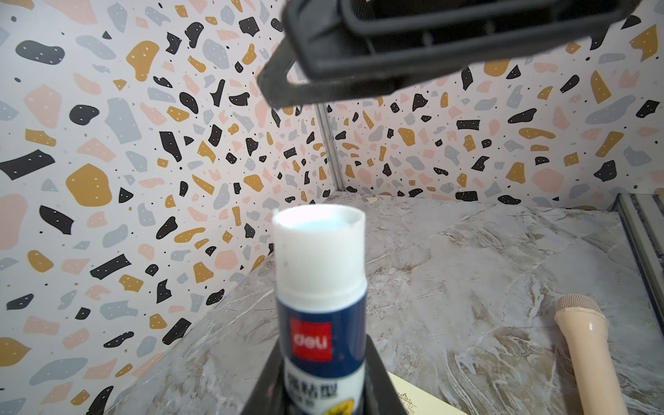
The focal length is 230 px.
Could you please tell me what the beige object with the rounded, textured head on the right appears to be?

A toy microphone

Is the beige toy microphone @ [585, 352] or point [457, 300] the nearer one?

The nearer one is the beige toy microphone @ [585, 352].

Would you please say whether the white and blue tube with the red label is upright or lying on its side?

The tube is upright.

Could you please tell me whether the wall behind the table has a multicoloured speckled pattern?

Yes, it does.

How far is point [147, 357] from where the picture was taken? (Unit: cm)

48.7 cm, roughly.

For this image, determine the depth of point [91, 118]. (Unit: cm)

Roughly 38.8 cm from the viewpoint.

